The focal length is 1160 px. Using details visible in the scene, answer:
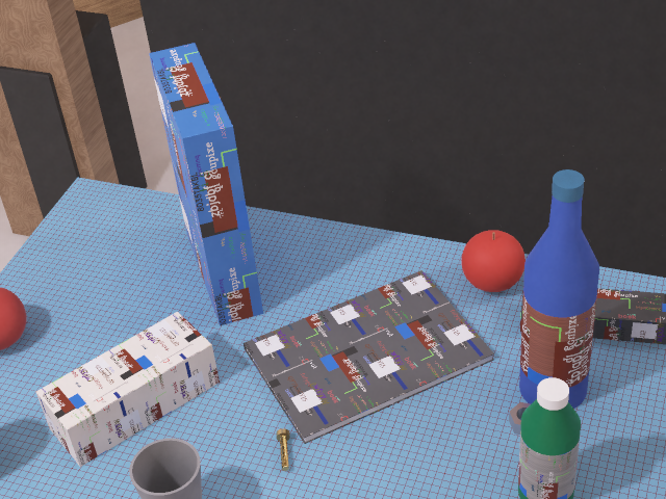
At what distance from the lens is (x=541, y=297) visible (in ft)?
3.897

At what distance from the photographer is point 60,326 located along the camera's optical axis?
1458 millimetres

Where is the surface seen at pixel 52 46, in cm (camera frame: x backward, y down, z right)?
(-254.8, -44.6, -61.5)

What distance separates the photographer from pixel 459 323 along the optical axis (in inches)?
54.85

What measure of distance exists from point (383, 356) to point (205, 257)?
9.42 inches

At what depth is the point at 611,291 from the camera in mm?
1378

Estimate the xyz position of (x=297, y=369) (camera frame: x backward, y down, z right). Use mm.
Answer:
(-1358, 140, -42)

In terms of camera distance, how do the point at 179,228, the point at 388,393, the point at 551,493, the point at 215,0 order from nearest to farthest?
the point at 551,493
the point at 388,393
the point at 179,228
the point at 215,0

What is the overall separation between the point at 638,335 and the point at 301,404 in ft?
1.316

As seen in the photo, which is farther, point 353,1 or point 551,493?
point 353,1

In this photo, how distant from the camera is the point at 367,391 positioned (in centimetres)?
132.4

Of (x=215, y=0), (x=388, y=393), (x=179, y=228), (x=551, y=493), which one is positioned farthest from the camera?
(x=215, y=0)

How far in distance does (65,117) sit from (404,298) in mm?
1482

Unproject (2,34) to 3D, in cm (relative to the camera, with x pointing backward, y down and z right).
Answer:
(-257.7, -47.6, -73.2)

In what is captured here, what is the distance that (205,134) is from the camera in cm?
125.4

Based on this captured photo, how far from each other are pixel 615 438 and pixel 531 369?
0.117 meters

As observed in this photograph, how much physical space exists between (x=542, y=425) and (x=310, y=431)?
28.3 centimetres

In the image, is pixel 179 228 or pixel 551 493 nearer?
pixel 551 493

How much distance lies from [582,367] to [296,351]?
33.6 cm

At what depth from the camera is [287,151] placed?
1.899 m

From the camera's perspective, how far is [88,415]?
1.257 meters

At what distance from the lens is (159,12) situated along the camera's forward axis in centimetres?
180.1
